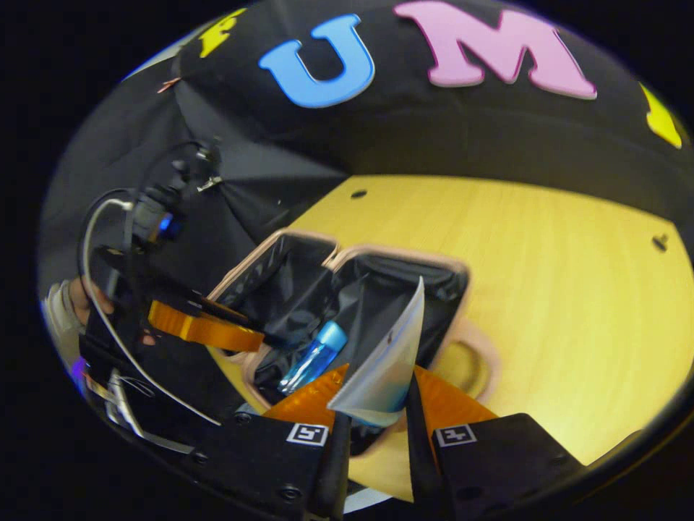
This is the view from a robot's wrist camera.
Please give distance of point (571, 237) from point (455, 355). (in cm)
37.6 cm.
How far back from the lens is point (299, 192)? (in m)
0.828 m.
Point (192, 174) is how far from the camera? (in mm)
611 mm.
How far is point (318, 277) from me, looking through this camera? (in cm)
38.8 cm.
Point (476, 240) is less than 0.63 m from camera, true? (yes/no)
Yes.
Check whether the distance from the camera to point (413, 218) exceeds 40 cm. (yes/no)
Yes.
